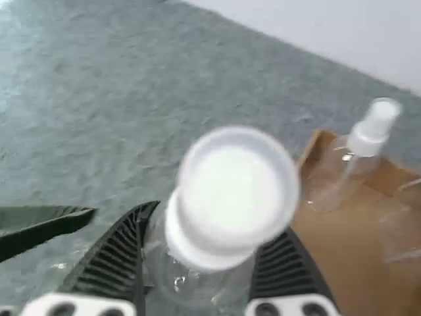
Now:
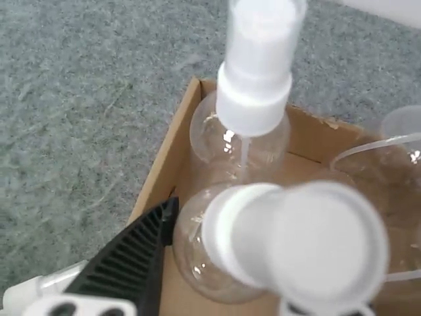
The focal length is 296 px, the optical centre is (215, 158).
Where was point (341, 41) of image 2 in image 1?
[412, 118]
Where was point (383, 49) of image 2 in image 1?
out of view
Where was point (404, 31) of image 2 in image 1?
out of view
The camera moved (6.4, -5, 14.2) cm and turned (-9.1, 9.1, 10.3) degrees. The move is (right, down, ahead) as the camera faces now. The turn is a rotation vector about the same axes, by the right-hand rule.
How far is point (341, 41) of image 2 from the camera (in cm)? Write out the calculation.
Match in image 1: (412, 118)
Lens distortion: small
Corrected for the turn = (412, 118) rotated by (9.1, -9.1, -10.3) degrees = (343, 45)
Disparity in y = 45 - 41 = 4 px, too small to triangulate
Estimated depth ~ 29.0 cm
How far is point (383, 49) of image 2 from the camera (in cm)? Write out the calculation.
Match in image 1: out of view, so can't triangulate
Estimated depth ~ 29.2 cm
